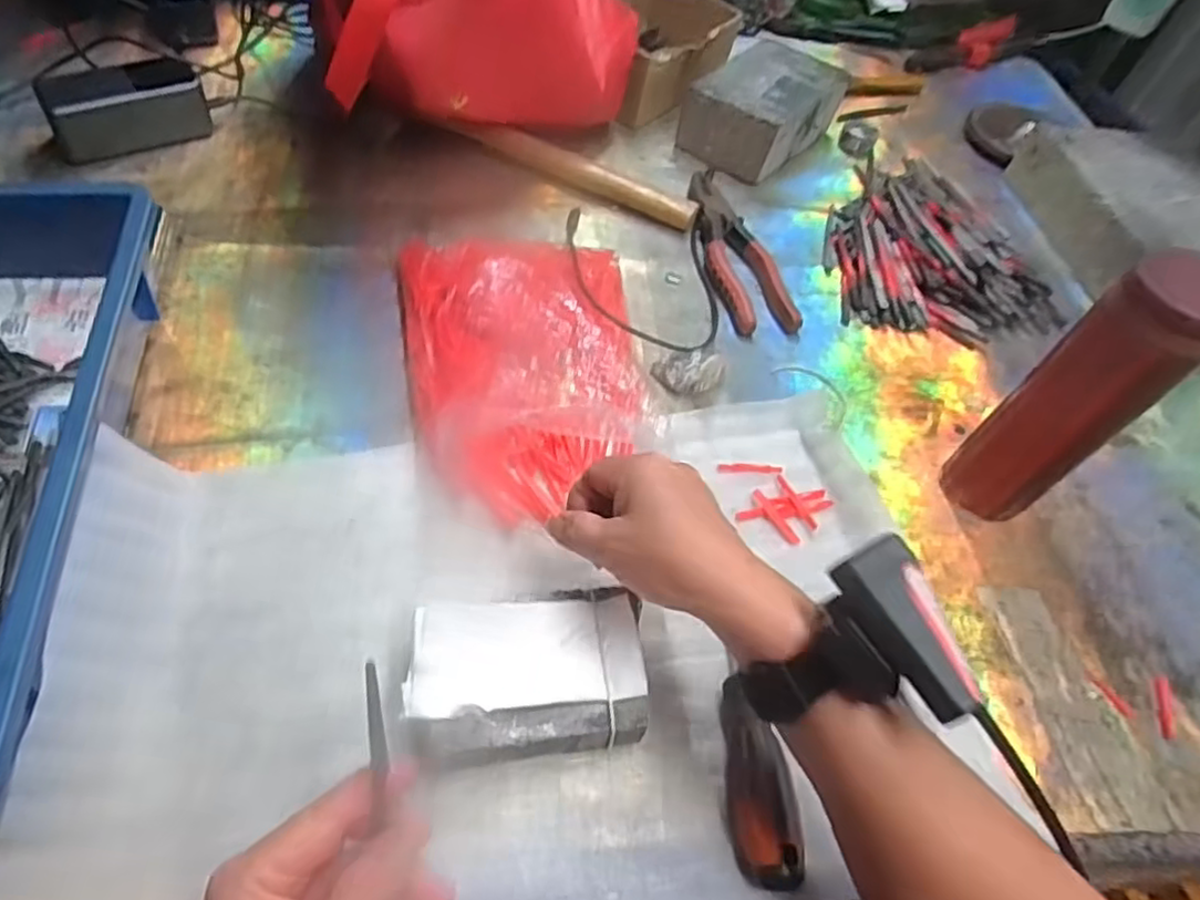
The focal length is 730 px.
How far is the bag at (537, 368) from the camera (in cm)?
52.0
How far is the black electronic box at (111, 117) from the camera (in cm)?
64.7
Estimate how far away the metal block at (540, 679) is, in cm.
39.0
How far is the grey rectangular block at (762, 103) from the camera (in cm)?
73.0
